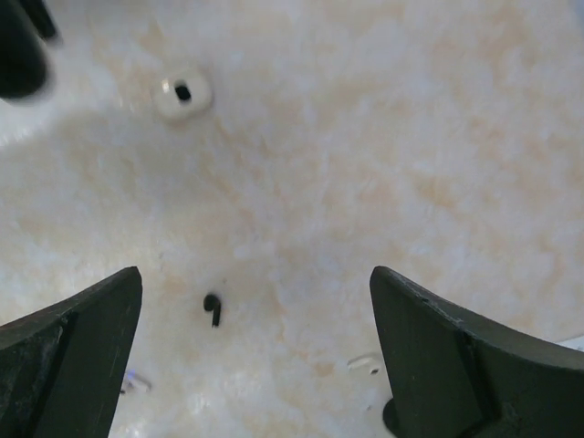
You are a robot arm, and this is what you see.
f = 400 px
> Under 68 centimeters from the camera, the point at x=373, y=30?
Yes.
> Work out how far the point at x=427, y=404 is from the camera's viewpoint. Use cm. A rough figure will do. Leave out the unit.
10
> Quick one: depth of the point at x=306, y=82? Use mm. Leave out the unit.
396
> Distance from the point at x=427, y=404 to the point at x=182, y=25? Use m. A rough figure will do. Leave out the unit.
0.39
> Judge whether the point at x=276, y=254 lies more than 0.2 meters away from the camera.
Yes.
